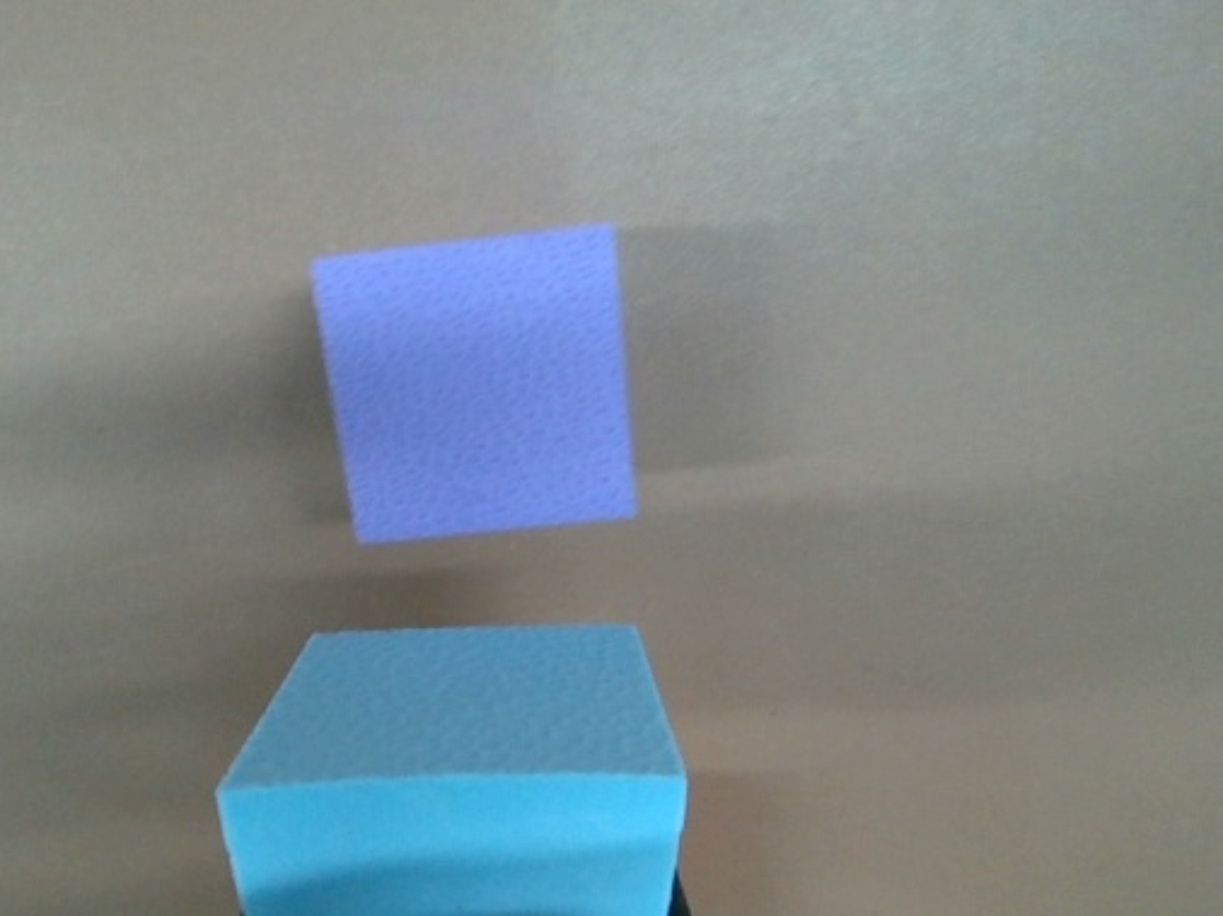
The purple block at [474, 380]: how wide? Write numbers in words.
Six centimetres.
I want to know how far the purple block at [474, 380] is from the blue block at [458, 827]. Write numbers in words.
Ten centimetres.
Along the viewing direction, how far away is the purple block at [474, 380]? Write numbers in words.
Nineteen centimetres.
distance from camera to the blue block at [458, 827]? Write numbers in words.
Twelve centimetres.
